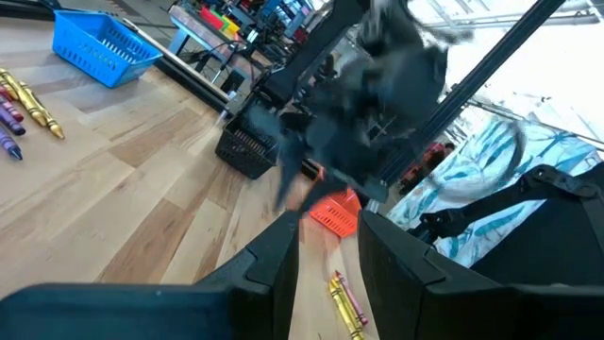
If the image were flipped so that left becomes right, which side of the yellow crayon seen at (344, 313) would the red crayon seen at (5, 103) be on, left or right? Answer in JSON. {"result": "right"}
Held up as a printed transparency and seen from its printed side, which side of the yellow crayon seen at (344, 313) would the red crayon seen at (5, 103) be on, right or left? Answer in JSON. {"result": "left"}
